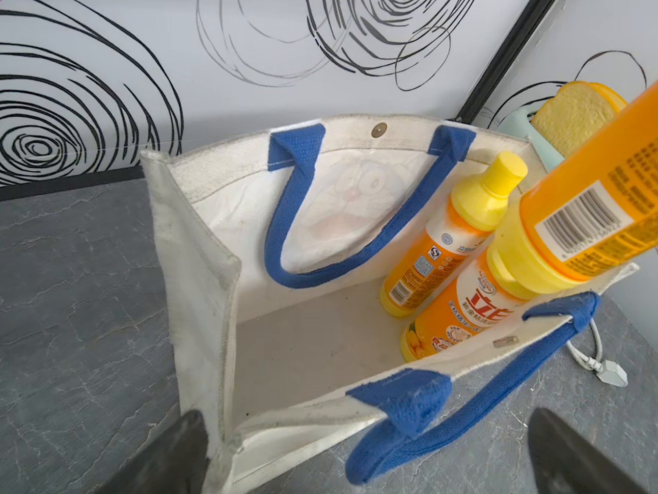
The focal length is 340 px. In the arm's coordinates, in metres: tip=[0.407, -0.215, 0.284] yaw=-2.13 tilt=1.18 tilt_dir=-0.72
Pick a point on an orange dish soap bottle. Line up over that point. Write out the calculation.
Orange dish soap bottle: pixel (459, 227)
Going straight down, the gripper lands at: (251, 490)
Gap right in the picture ≈ 0.128 m
Gap up in the picture ≈ 0.174 m
Picture right, in the arm's axes = (cos(yaw), sin(yaw)) = (cos(-2.13), sin(-2.13)) = (-0.531, -0.848)
Picture up, in the arm's axes = (-sin(yaw), cos(yaw)) = (0.848, -0.531)
Move = gap right × picture right + gap up × picture up = 0.128 × (-0.531, -0.848) + 0.174 × (0.848, -0.531) = (0.080, -0.201) m
Target = tip + move = (0.407, -0.215) + (0.080, -0.201) = (0.487, -0.416) m
Distance to move = √(0.080² + (-0.201)²) = 0.216 m
Lined up before the move (within 0.02 m)? 0.216 ≥ 0.02, so no
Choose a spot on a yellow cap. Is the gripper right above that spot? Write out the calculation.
Yellow cap: pixel (507, 170)
Going straight down, the gripper lands at: (251, 490)
Gap right in the picture ≈ 0.133 m
Gap up in the picture ≈ 0.183 m
Picture right, in the arm's axes = (cos(yaw), sin(yaw)) = (cos(-2.13), sin(-2.13)) = (-0.531, -0.848)
Picture up, in the arm's axes = (-sin(yaw), cos(yaw)) = (0.848, -0.531)
Move = gap right × picture right + gap up × picture up = 0.133 × (-0.531, -0.848) + 0.183 × (0.848, -0.531) = (0.085, -0.210) m
Target = tip + move = (0.407, -0.215) + (0.085, -0.210) = (0.492, -0.425) m
Distance to move = √(0.085² + (-0.210)²) = 0.227 m
Lined up (within 0.02 m)? 0.227 ≥ 0.02, so no
